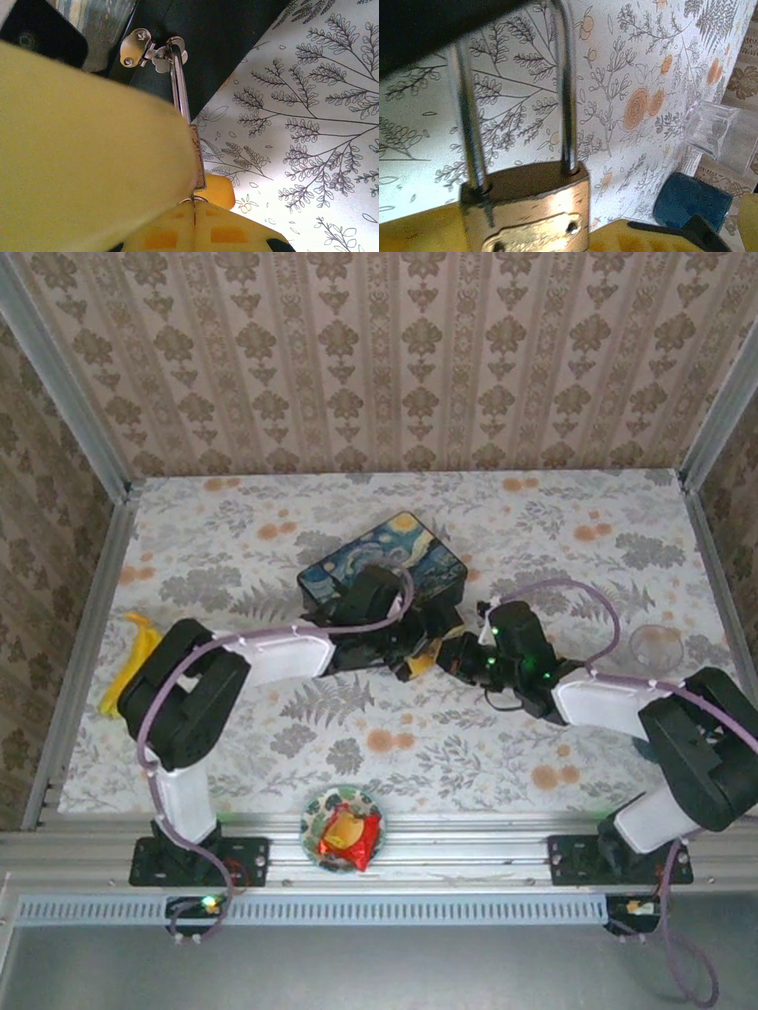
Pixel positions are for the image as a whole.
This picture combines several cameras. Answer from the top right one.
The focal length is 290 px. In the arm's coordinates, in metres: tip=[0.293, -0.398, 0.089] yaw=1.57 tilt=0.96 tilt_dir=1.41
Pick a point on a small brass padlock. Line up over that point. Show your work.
Small brass padlock: at (526, 223)
Going straight down, the gripper lands at: (480, 134)
Error right in the image ≈ -0.026 m, ignoring height (the point only appears right of the landing spot because of the viewpoint)
Error up in the image ≈ 0.017 m, ignoring height (the point only appears below the landing spot because of the viewpoint)
Image right, in the arm's axes = (cos(yaw), sin(yaw)) = (cos(1.57), sin(1.57)) = (0.001, 1.000)
Image up, in the arm's axes = (-sin(yaw), cos(yaw)) = (-1.000, 0.001)
Move = error right × image right + error up × image up = -0.026 × (0.001, 1.000) + 0.017 × (-1.000, 0.001) = (-0.017, -0.026) m
New position = tip + move = (0.293, -0.398) + (-0.017, -0.026) = (0.276, -0.424) m
Distance to move = √((-0.017)² + (-0.026)²) = 0.031 m
Lined up before moving (within 0.02 m)? 0.031 ≥ 0.02, so no
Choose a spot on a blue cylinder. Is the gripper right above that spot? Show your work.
Blue cylinder: at (691, 199)
Going straight down, the gripper lands at: (480, 134)
Error right in the image ≈ 0.216 m
Error up in the image ≈ -0.238 m
Image right, in the arm's axes = (cos(yaw), sin(yaw)) = (cos(1.57), sin(1.57)) = (0.001, 1.000)
Image up, in the arm's axes = (-sin(yaw), cos(yaw)) = (-1.000, 0.001)
Move = error right × image right + error up × image up = 0.216 × (0.001, 1.000) + (-0.238) × (-1.000, 0.001) = (0.238, 0.216) m
New position = tip + move = (0.293, -0.398) + (0.238, 0.216) = (0.531, -0.182) m
Distance to move = √(0.238² + 0.216²) = 0.321 m
Lined up (within 0.02 m)? 0.321 ≥ 0.02, so no
